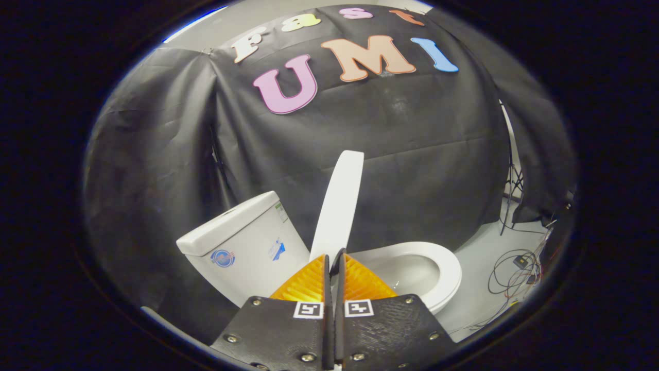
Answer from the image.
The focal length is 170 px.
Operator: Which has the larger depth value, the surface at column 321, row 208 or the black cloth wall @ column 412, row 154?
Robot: The surface at column 321, row 208 sits farther back.
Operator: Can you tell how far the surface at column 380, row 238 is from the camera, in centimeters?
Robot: The surface at column 380, row 238 sits about 78.3 cm away.
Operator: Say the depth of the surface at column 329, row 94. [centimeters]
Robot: About 62.0 cm from the camera.
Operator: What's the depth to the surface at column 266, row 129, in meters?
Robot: Depth: 0.732 m.
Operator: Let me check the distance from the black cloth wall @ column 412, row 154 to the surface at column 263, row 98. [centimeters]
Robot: Close to 77.6 cm.
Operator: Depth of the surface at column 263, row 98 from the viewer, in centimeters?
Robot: Close to 67.9 cm.
